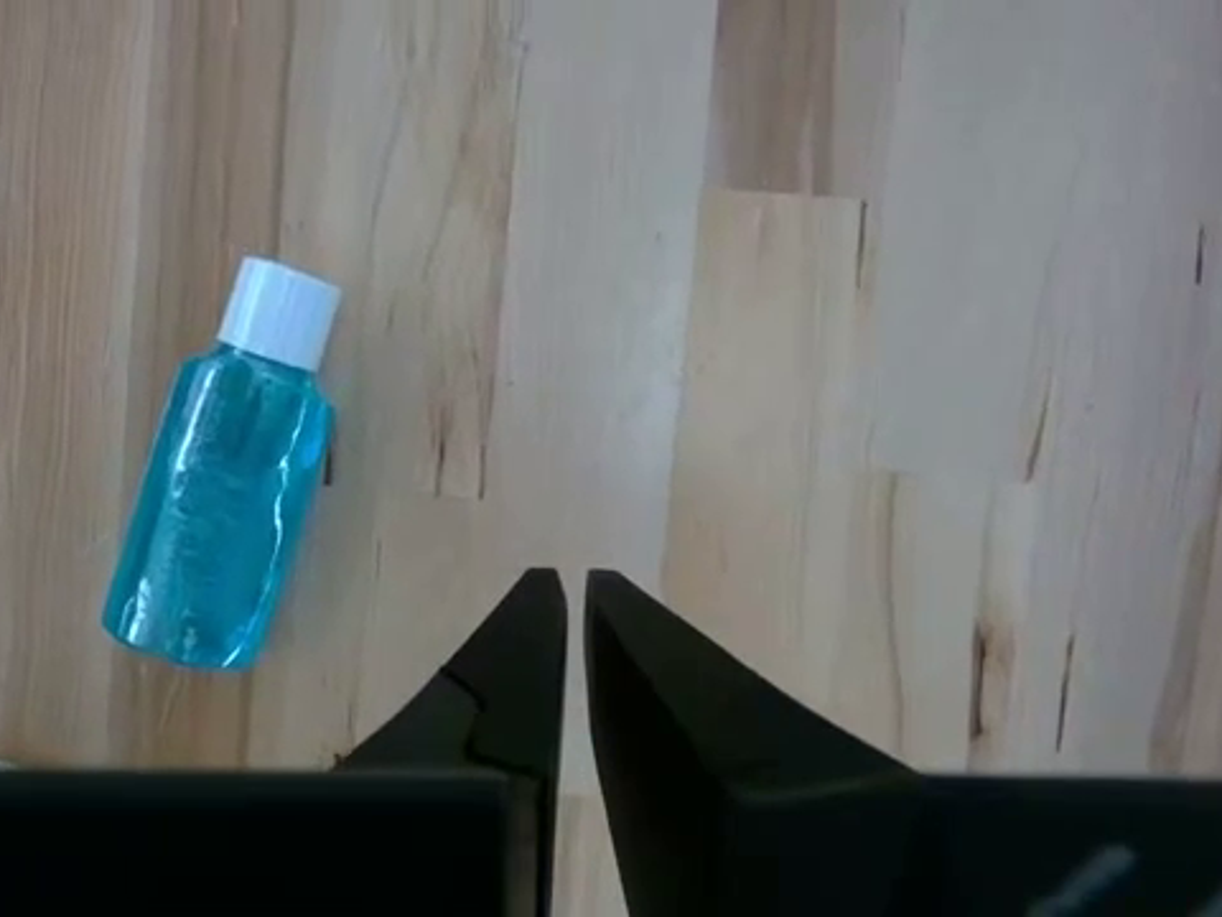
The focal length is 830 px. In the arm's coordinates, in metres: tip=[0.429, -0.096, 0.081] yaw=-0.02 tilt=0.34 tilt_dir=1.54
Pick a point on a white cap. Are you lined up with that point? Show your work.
White cap: at (281, 304)
Where the gripper would land: (536, 530)
Gap right in the image ≈ -0.056 m
Gap up in the image ≈ 0.051 m
Image right, in the arm's axes = (cos(yaw), sin(yaw)) = (cos(-0.02), sin(-0.02)) = (1.000, -0.020)
Image up, in the arm's axes = (-sin(yaw), cos(yaw)) = (0.020, 1.000)
Move = gap right × image right + gap up × image up = -0.056 × (1.000, -0.020) + 0.051 × (0.020, 1.000) = (-0.055, 0.052) m
Target = tip + move = (0.429, -0.096) + (-0.055, 0.052) = (0.374, -0.044) m
Length of the move = √((-0.055)² + 0.052²) = 0.076 m
Lined up (within 0.02 m)? 0.076 ≥ 0.02, so no
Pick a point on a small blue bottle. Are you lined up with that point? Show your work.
Small blue bottle: at (235, 459)
Where the gripper would land: (536, 530)
Gap right in the image ≈ -0.066 m
Gap up in the image ≈ 0.018 m
Image right, in the arm's axes = (cos(yaw), sin(yaw)) = (cos(-0.02), sin(-0.02)) = (1.000, -0.020)
Image up, in the arm's axes = (-sin(yaw), cos(yaw)) = (0.020, 1.000)
Move = gap right × image right + gap up × image up = -0.066 × (1.000, -0.020) + 0.018 × (0.020, 1.000) = (-0.066, 0.019) m
Target = tip + move = (0.429, -0.096) + (-0.066, 0.019) = (0.363, -0.077) m
Length of the move = √((-0.066)² + 0.019²) = 0.069 m
Lined up (within 0.02 m)? 0.069 ≥ 0.02, so no
